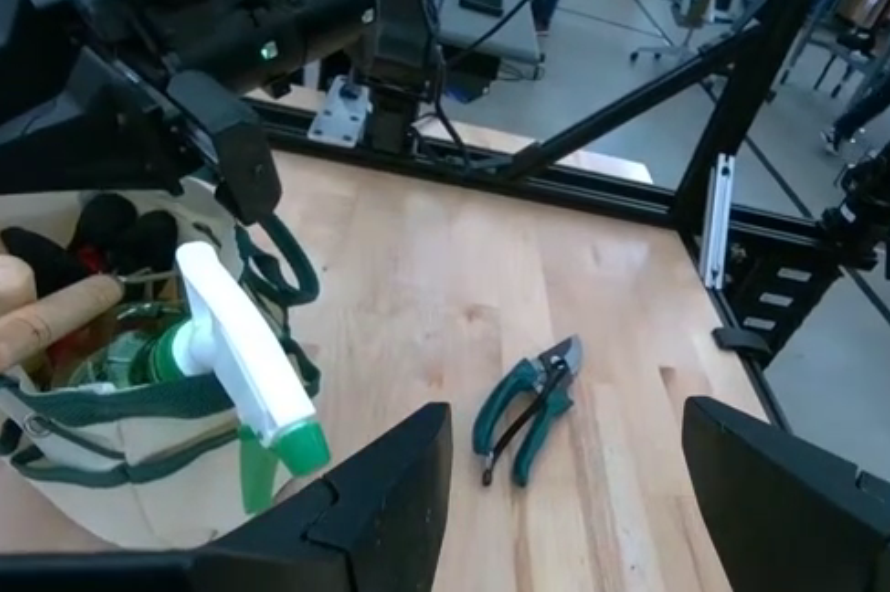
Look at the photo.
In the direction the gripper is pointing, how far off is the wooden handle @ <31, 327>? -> Approximately 8.9 cm.
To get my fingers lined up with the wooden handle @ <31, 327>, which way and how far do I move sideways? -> 17.3 cm to the left.
